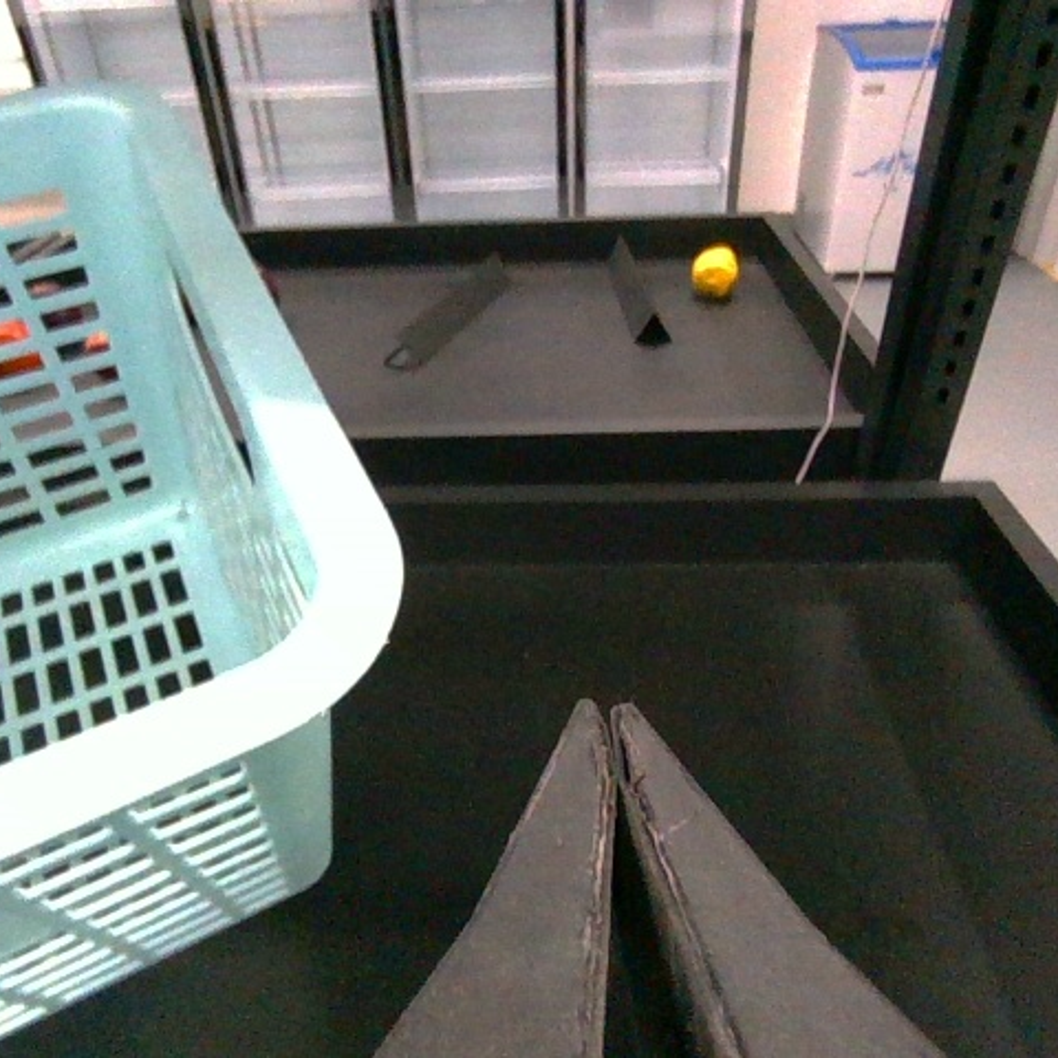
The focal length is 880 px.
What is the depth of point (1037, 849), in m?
0.524
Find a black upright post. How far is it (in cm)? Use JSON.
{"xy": [951, 243], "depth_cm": 64.9}
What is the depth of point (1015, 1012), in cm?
44.5
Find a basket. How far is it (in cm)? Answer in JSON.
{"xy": [159, 554], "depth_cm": 39.6}
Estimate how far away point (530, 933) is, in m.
0.065
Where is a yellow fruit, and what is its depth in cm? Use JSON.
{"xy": [713, 270], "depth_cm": 126.6}
